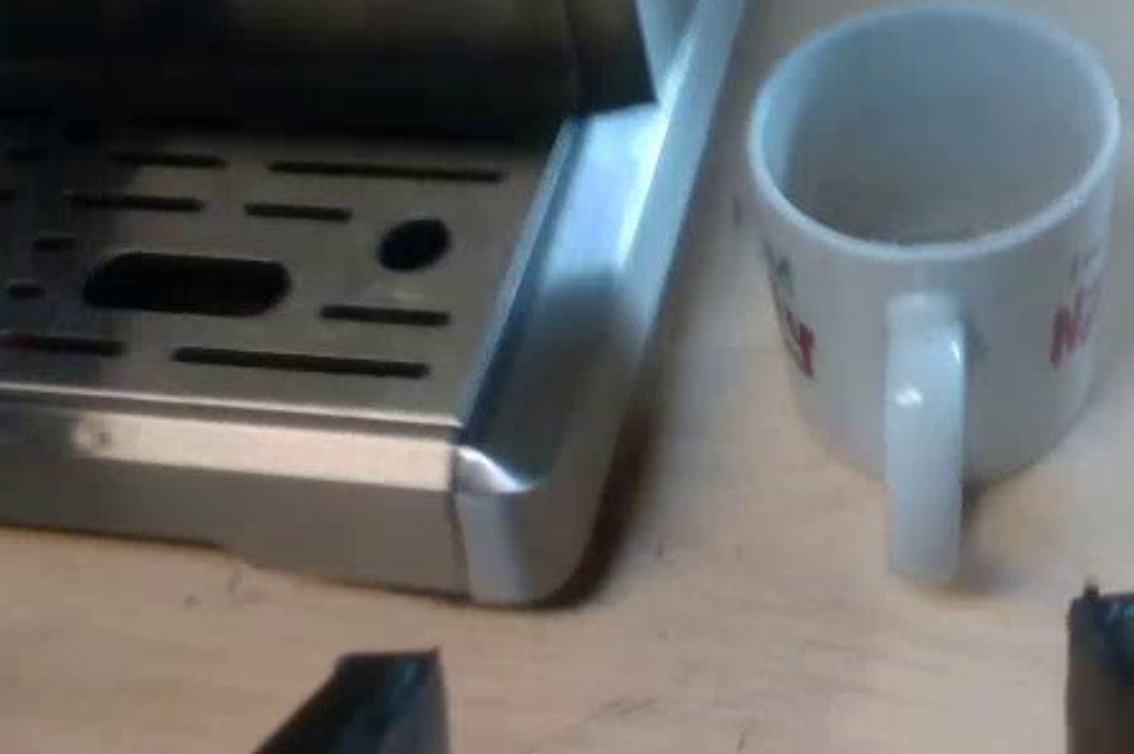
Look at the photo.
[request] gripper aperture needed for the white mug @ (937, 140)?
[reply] 2.9 inches
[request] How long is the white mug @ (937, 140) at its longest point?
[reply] 5.3 inches
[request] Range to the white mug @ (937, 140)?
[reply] 15.4 inches
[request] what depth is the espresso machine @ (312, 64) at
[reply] 16.9 inches
